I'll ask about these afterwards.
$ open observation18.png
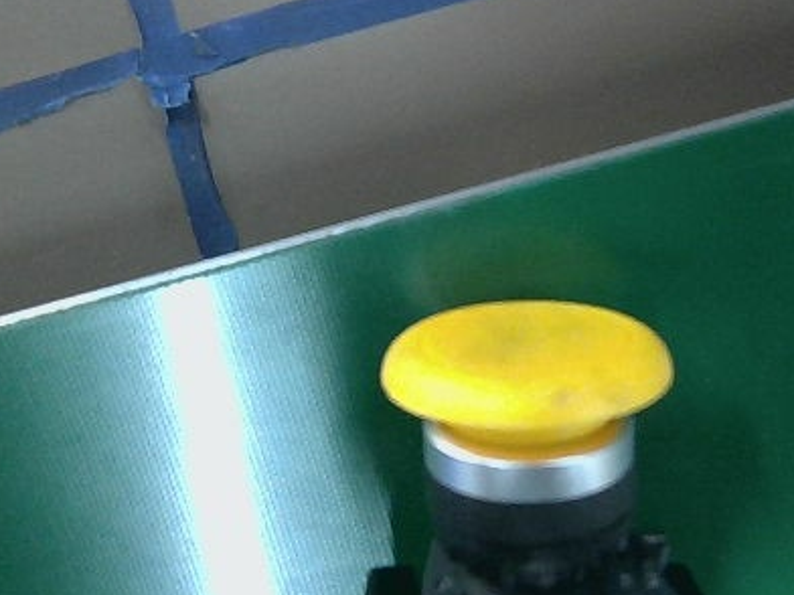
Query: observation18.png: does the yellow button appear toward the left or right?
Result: right
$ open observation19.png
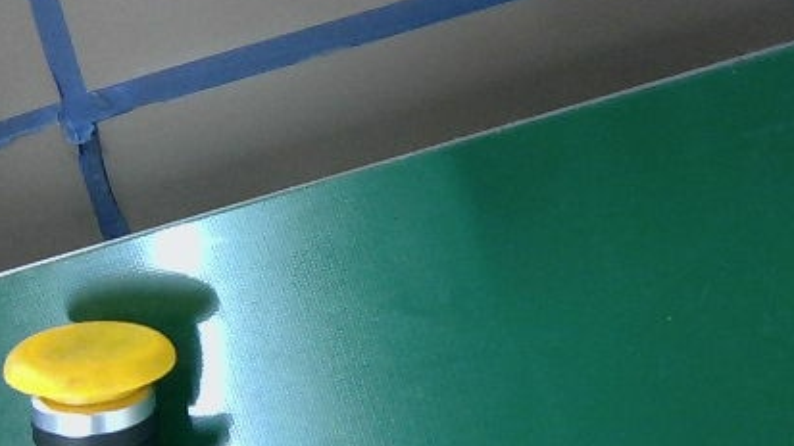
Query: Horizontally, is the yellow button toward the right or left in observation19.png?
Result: left
